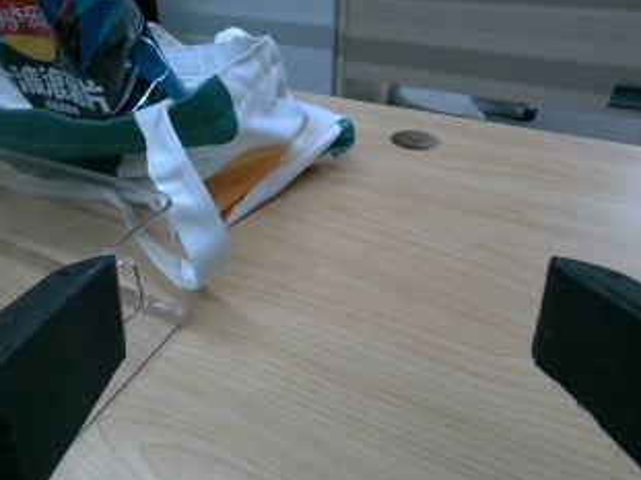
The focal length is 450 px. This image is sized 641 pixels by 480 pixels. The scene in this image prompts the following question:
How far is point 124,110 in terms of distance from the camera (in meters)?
0.29

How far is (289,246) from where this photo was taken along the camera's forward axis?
1.041 ft

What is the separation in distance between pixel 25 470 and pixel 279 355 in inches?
7.18

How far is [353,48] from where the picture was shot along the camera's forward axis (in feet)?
4.80

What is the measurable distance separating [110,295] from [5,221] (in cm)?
32.2

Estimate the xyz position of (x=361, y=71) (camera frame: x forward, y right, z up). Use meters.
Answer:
(1.497, 0.133, 0.559)

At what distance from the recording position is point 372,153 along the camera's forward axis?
0.44 meters

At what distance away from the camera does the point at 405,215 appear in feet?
1.16

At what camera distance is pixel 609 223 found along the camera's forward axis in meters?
0.35

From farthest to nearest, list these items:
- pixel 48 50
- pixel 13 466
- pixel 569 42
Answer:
1. pixel 569 42
2. pixel 48 50
3. pixel 13 466

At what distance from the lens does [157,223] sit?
0.720 feet

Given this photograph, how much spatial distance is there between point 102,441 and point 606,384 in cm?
19.6

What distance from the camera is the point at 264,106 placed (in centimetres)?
32.1

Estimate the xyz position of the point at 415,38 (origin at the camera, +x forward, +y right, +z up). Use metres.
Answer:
(1.369, 0.282, 0.607)

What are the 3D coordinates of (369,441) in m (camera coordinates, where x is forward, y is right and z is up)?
(0.200, 0.022, -0.090)

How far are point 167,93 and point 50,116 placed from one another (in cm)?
8.1

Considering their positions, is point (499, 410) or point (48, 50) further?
point (48, 50)

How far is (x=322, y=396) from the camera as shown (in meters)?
0.22

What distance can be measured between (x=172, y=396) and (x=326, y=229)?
0.548 feet

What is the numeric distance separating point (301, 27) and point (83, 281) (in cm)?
153.4

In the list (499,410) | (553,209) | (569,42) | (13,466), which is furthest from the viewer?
(569,42)

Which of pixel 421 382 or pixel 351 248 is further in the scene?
pixel 351 248
